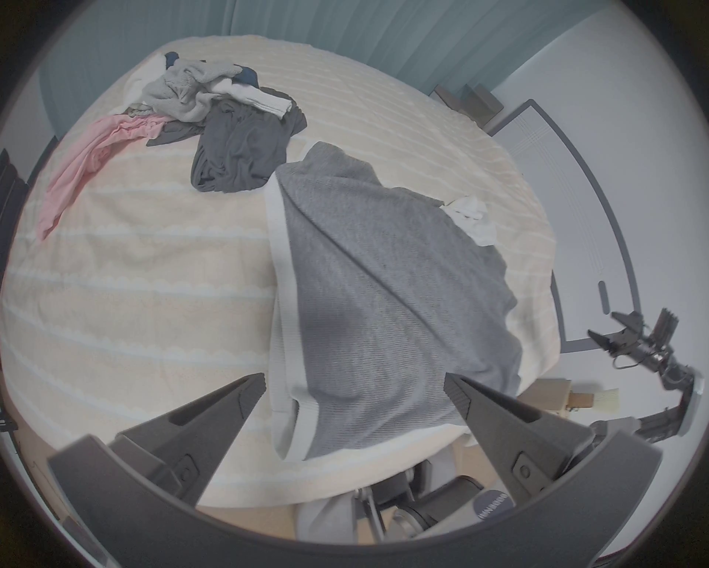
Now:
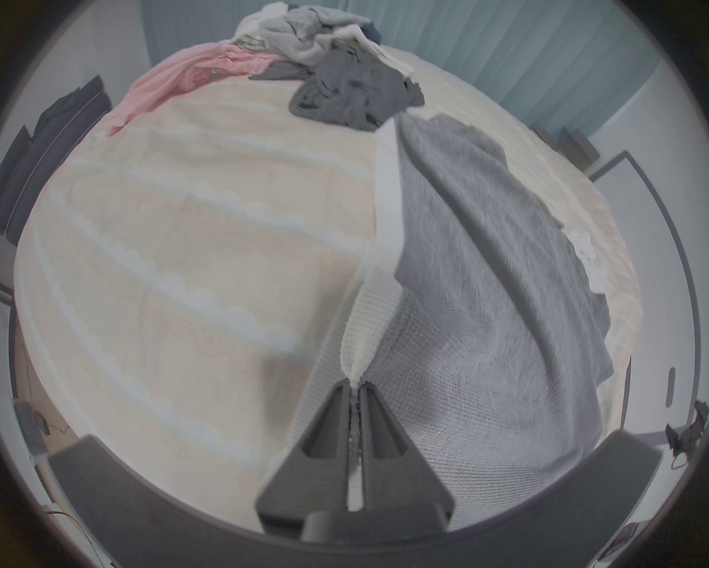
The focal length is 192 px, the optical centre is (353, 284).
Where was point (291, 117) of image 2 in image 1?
[197, 195]
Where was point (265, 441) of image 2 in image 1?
[261, 413]
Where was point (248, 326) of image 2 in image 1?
[229, 359]
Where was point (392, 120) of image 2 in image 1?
[275, 175]
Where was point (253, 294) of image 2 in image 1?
[224, 341]
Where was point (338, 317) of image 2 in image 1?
[272, 337]
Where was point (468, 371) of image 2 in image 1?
[355, 342]
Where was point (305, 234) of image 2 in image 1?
[238, 297]
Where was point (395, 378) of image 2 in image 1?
[310, 359]
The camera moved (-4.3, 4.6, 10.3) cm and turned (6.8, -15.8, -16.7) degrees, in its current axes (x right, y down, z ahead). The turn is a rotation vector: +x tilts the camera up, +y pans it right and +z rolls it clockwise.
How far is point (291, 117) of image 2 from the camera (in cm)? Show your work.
Same point in image 1: (197, 195)
Lens distortion: too large to triangulate
Depth ≈ 17.4 cm
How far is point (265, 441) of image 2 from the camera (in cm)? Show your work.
Same point in image 1: (261, 413)
Lens distortion: too large to triangulate
Depth ≈ 8.9 cm
